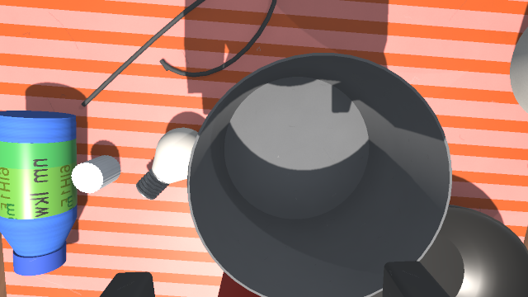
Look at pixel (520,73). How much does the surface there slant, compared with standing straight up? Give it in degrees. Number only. 4
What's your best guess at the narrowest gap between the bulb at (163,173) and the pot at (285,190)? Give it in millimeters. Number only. 6
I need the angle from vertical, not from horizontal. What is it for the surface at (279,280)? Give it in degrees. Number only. 0
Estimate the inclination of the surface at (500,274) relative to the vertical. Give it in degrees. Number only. 50
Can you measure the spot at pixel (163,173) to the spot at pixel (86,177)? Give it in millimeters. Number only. 53
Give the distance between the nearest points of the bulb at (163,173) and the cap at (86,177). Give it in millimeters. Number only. 19
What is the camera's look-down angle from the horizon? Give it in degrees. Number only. 80
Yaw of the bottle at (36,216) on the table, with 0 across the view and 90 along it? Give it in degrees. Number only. 84
